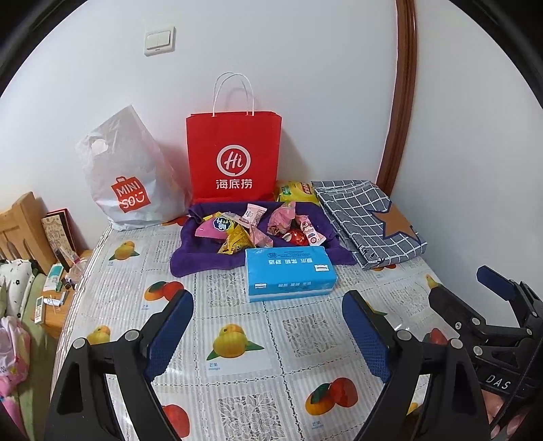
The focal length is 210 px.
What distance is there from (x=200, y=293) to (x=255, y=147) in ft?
1.156

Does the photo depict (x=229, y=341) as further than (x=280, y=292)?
No

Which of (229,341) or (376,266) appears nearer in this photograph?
(229,341)

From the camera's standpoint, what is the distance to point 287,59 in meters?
0.437

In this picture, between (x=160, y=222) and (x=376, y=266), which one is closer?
(x=376, y=266)

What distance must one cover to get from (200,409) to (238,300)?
0.670 feet

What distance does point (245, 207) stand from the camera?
22.16 inches

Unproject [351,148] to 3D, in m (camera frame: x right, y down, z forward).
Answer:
(0.297, -0.308, 0.650)

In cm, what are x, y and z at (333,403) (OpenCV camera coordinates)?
(9.5, 23.9, 21.4)

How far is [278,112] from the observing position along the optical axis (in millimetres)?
539

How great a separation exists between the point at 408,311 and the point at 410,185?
49.4 centimetres

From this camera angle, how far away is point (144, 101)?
0.423m

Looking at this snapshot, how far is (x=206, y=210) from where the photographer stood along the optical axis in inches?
21.48

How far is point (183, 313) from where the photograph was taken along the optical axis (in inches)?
3.80

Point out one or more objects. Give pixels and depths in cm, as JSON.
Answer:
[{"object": "white Miniso plastic bag", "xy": [129, 176], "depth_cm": 39.3}, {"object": "yellow snack packet", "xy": [293, 192], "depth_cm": 60.8}, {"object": "folded grey checked cloth", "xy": [366, 217], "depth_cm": 56.6}, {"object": "purple towel", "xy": [200, 259], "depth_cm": 39.1}, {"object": "red paper bag", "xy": [234, 156], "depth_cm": 48.3}, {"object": "blue tissue pack", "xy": [288, 273], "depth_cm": 34.2}]

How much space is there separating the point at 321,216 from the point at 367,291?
0.757 feet

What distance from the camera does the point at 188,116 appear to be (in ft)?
1.608

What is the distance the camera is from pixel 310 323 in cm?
32.9
